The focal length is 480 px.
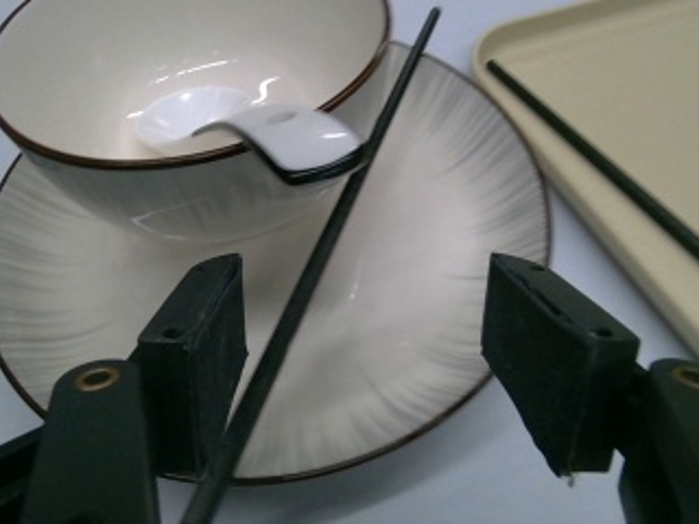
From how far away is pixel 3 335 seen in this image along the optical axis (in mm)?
127

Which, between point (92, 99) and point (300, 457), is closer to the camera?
point (300, 457)

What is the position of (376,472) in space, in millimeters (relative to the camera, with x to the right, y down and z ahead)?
(7, 60, 136)

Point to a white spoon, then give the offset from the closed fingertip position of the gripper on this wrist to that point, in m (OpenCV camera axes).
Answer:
(256, 123), offset (-0.020, -0.035, -0.019)

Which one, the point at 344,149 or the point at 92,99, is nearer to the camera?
the point at 344,149

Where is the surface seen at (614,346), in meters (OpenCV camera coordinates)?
(0.037, 0.012, 0.068)

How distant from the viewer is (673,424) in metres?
0.060

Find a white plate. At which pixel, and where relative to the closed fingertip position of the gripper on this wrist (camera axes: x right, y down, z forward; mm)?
(422, 328), offset (21, 14, 38)

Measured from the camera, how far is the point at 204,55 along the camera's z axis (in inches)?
6.96

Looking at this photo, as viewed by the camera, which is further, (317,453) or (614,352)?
(317,453)

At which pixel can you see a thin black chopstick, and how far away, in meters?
(324,232), 0.138 meters

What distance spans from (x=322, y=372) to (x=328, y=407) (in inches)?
0.48

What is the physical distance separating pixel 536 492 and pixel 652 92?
0.186 m

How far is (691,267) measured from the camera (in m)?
0.172

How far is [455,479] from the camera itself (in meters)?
0.135

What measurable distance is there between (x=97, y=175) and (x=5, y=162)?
14.0 centimetres

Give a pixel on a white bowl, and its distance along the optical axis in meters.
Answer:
(184, 66), 0.175 meters

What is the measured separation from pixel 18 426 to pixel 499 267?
0.495ft

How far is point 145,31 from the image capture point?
0.165m

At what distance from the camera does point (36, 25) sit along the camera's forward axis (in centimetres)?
14.1

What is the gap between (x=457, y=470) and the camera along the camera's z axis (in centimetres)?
13.7
